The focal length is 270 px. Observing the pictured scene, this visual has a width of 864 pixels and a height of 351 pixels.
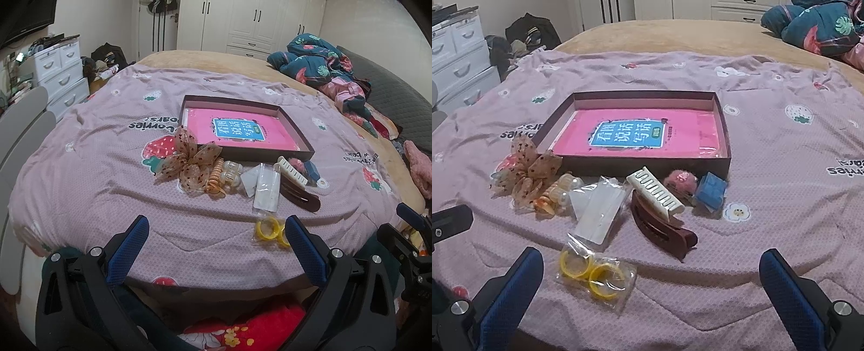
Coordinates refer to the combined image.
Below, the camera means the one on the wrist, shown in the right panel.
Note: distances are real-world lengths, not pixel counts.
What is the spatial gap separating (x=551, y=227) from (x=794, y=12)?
1487mm

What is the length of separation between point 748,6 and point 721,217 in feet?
9.040

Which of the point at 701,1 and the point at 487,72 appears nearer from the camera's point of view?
the point at 487,72

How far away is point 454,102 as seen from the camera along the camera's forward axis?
119.9cm

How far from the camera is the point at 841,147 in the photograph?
38.8 cm

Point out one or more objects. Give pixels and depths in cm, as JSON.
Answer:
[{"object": "purple bedspread", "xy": [805, 205], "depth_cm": 29.9}, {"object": "brown tray", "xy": [723, 135], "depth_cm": 40.7}]

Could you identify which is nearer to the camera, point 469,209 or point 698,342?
point 469,209

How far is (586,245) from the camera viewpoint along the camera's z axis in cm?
28.8

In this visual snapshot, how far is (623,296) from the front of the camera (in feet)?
0.802

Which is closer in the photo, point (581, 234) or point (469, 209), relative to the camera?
point (469, 209)

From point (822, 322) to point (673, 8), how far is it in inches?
114.92

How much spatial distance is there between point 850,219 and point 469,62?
6.033ft

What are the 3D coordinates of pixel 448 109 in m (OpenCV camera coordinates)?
(-1.122, -0.374, 1.154)

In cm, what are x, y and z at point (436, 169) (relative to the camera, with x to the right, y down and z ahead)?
(-44.1, -1.4, 42.5)

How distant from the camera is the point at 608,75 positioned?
25.71 inches

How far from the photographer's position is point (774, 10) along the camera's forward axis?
1162 millimetres

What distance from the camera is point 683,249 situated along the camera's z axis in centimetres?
25.9

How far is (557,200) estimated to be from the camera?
0.325 m
